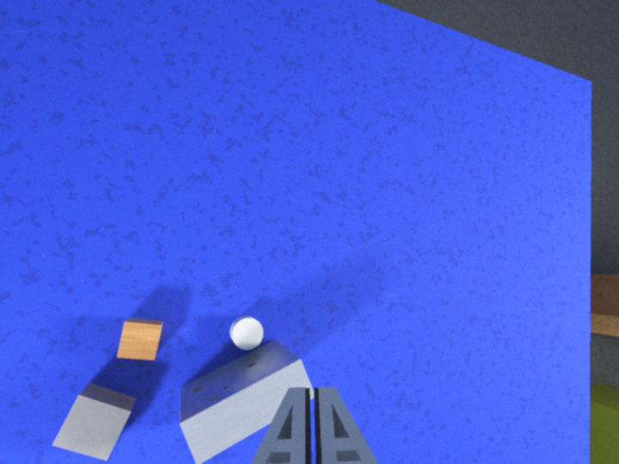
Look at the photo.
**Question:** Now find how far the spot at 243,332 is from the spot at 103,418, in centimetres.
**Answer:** 13 centimetres

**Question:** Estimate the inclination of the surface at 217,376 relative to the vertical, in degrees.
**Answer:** 0°

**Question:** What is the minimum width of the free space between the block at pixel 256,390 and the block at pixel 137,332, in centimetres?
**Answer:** 4 centimetres

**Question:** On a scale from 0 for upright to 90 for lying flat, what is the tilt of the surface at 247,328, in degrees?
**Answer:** 90°

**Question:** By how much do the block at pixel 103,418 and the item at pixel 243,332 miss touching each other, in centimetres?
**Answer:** 10 centimetres

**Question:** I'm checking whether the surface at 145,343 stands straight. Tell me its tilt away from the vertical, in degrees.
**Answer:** 90°

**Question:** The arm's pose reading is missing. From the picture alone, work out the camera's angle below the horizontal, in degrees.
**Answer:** 71°

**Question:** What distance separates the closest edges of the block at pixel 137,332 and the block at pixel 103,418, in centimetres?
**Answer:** 4 centimetres

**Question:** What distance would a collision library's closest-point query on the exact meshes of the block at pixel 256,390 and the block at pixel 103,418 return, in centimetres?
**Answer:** 4 centimetres

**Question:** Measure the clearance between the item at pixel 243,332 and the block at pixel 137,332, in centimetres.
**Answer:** 7 centimetres

